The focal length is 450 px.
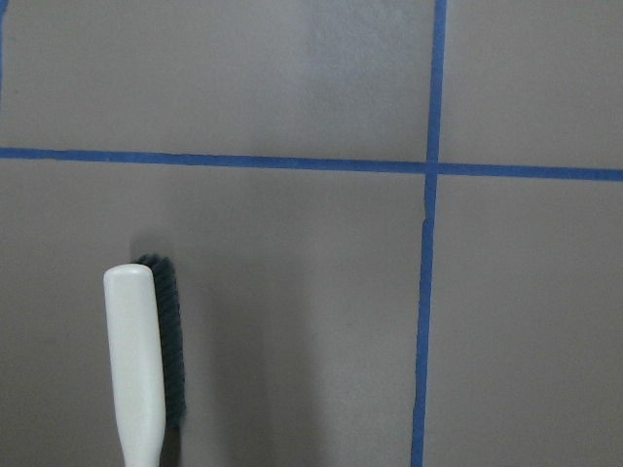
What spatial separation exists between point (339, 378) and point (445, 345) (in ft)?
0.309

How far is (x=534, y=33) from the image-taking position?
0.378 meters

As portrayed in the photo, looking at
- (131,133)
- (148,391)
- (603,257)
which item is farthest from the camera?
(131,133)

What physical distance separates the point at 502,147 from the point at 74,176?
37.7cm

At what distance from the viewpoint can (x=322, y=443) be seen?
1.267ft

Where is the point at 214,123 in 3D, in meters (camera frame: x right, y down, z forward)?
(-0.087, -0.096, 0.398)

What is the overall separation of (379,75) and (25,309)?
380mm

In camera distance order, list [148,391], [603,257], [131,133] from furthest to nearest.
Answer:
[131,133] > [603,257] > [148,391]

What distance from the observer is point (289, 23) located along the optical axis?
0.394 m

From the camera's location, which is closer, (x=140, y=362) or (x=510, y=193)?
(x=140, y=362)

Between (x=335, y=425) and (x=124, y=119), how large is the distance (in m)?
0.328

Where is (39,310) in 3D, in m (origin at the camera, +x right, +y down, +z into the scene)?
(-0.248, 0.072, 0.408)

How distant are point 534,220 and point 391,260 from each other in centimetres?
12.3

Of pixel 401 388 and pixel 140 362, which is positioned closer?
pixel 140 362

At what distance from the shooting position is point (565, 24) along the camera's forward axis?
0.376 m

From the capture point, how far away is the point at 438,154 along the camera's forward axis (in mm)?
382

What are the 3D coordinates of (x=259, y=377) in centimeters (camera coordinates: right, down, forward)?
(-4.6, 12.6, 39.1)

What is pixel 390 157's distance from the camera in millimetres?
385

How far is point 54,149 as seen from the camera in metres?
0.409

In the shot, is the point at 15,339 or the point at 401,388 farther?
the point at 15,339

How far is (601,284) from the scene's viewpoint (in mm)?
371

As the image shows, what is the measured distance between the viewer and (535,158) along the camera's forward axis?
1.233ft

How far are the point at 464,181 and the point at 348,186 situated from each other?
0.098m
